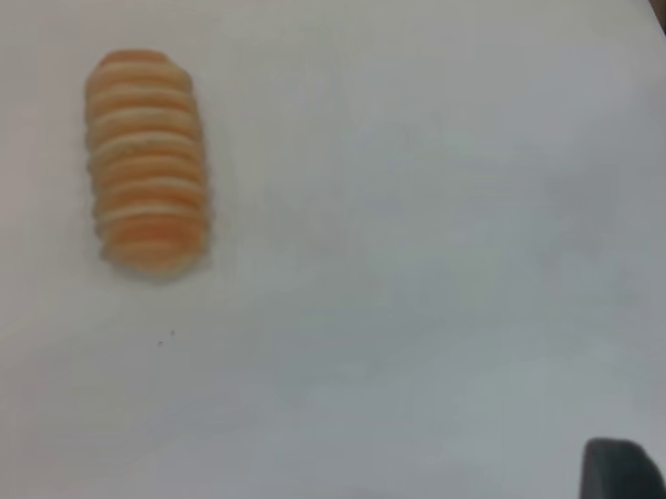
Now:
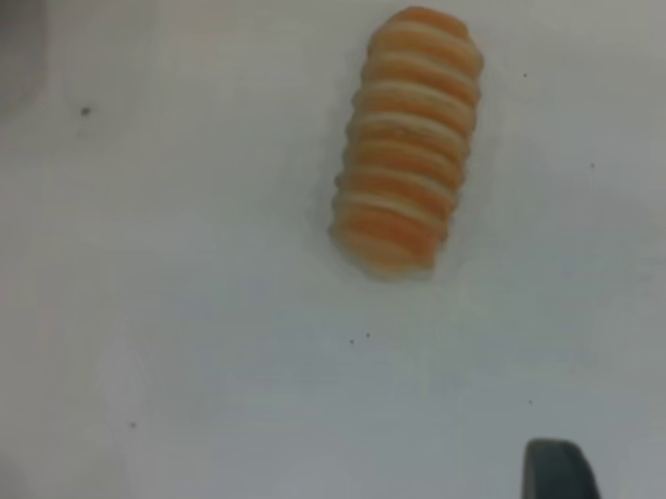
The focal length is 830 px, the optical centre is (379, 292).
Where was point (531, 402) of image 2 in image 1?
[331, 330]
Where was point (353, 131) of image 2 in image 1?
[93, 165]
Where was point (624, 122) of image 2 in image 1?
[330, 86]
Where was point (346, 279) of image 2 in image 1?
[136, 293]
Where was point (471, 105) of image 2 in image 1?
[188, 112]
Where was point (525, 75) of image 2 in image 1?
[235, 79]
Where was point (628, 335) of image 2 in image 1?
[393, 248]
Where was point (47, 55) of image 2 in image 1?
out of view
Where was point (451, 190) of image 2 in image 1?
[196, 183]
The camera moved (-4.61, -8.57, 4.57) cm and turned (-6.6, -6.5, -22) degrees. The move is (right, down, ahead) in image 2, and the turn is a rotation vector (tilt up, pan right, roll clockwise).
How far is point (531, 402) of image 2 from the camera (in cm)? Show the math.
Match in image 1: (331, 330)
Lens distortion: small
Corrected for the turn = (331, 330) rotated by (6.6, 6.5, 22) degrees = (431, 234)
Shift in y = 234 - 402 = -168 px
Pixels from centre = 234 - 292 = -58 px
Depth = (focal length · move down - pixels from centre · move ahead) / shift = (830 · (-8.57) - (-58) · 4.57) / (-168) = (-7113.1 - (-265.06)) / (-168) = -6848.04 / (-168) = 40.8 cm
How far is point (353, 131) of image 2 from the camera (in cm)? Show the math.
Match in image 1: (93, 165)
Lens distortion: small
Corrected for the turn = (93, 165) rotated by (6.6, 6.5, 22) degrees = (271, -9)
Shift in y = -9 - 131 = -140 px
Pixels from centre = -9 - 292 = -301 px
Depth = (focal length · move down - pixels from centre · move ahead) / shift = (830 · (-8.57) - (-301) · 4.57) / (-140) = (-7113.1 - (-1375.57)) / (-140) = -5737.53 / (-140) = 41.0 cm
